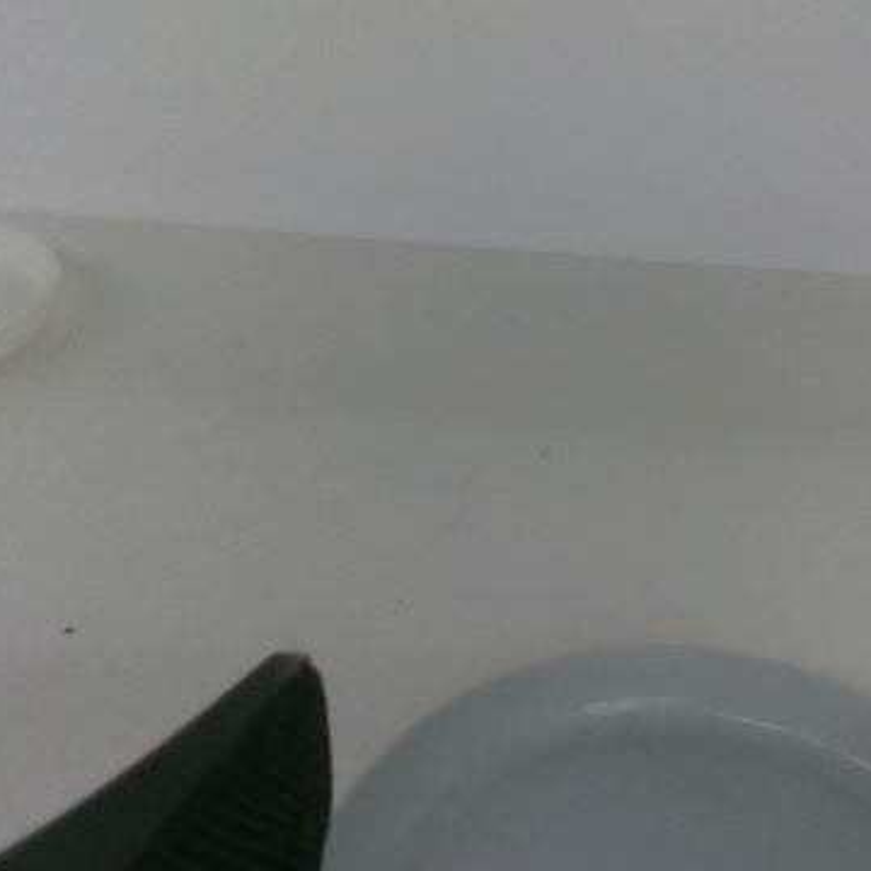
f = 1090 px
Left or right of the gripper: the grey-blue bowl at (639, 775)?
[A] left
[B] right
B
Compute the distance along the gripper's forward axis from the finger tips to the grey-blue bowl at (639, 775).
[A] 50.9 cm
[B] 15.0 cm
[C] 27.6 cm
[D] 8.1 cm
B
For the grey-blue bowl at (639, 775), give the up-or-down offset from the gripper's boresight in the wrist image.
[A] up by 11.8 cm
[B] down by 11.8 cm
B
